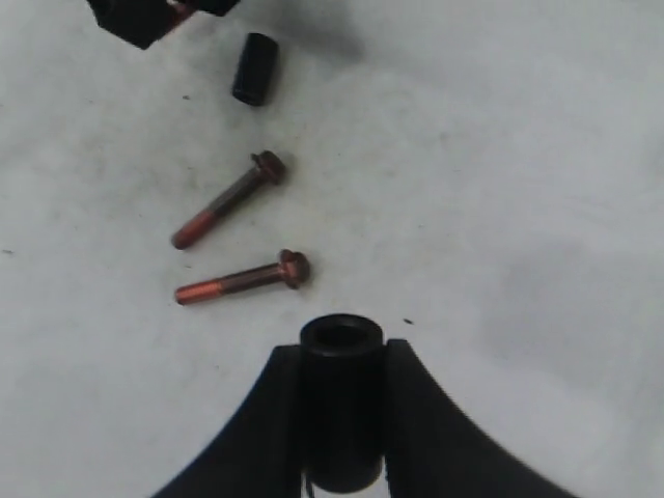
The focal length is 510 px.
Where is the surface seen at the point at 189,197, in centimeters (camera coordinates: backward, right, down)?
(-27.4, -7.8, -1.6)

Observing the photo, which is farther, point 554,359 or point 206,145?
point 206,145

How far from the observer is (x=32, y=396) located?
10.93 inches

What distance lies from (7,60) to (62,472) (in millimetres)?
239

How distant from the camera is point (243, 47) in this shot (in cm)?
27.8

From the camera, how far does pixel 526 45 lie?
24.6cm

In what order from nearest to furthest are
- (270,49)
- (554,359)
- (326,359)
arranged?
1. (326,359)
2. (554,359)
3. (270,49)

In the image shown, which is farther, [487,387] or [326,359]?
[487,387]

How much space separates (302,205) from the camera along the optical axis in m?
0.259

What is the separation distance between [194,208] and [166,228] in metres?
0.019

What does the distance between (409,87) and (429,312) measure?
11.1 cm

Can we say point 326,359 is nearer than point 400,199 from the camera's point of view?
Yes

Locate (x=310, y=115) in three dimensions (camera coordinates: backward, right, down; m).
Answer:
(-0.265, -0.013, -0.058)

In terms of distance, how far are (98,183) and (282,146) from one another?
0.108m

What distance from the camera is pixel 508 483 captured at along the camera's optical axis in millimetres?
67

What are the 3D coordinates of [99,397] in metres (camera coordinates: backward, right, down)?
(-0.269, -0.124, 0.089)

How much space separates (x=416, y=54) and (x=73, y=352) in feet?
0.783

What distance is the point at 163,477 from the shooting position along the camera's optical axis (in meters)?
0.255

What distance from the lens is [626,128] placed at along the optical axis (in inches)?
9.08

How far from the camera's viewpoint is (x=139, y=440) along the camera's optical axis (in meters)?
0.261

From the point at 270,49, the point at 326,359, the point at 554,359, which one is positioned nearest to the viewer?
the point at 326,359

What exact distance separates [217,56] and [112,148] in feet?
0.256

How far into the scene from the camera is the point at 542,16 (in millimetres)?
246
